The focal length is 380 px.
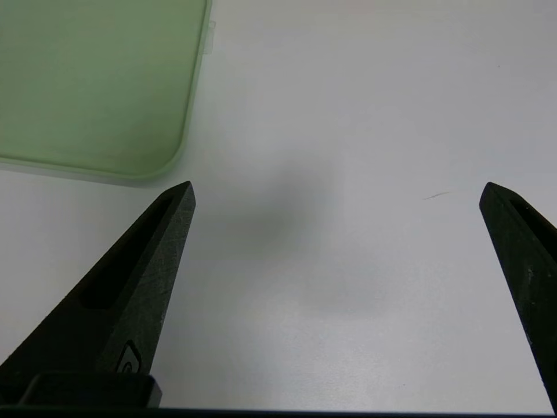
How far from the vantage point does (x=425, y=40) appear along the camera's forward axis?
0.312 meters

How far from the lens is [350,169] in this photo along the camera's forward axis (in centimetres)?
29.0

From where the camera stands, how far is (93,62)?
0.961 ft

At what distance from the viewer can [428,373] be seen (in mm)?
267

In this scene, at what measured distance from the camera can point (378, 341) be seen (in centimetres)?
26.9

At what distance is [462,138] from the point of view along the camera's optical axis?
299 mm

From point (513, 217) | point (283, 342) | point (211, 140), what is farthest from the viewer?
point (211, 140)

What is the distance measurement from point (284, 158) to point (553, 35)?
10.68 inches

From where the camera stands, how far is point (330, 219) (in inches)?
11.11

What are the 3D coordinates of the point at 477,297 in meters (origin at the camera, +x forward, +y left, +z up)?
(0.277, -0.153, -0.068)

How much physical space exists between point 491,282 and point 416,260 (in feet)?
0.203

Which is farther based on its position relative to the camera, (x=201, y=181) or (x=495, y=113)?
(x=495, y=113)

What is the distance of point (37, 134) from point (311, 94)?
0.203 m

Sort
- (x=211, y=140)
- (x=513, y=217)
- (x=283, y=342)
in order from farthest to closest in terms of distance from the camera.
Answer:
(x=211, y=140) > (x=283, y=342) > (x=513, y=217)

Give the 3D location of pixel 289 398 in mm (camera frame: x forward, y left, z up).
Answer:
(260, -8, -132)

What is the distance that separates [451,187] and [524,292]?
0.733ft

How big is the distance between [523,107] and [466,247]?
13.4cm

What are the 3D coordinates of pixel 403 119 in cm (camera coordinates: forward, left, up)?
(29.9, -10.2, 7.2)

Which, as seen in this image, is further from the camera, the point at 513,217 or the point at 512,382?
the point at 512,382

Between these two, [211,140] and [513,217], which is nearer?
[513,217]

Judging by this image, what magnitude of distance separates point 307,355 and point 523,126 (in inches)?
10.15

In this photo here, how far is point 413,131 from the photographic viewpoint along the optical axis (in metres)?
0.298

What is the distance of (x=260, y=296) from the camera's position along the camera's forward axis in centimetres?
27.1
